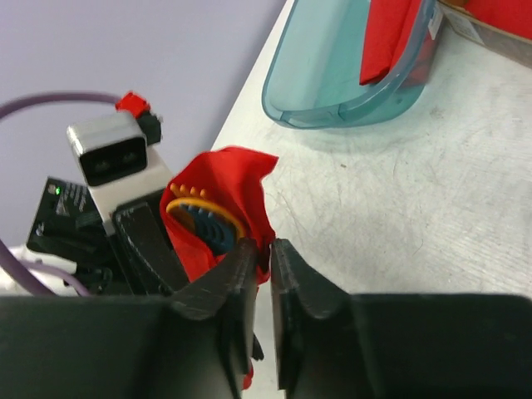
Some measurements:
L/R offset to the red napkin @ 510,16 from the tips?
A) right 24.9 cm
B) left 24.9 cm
A)
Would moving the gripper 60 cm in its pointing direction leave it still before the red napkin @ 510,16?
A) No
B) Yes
A)
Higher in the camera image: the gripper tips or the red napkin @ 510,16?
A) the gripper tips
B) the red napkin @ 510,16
B)
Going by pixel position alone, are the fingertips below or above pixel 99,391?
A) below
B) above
B)
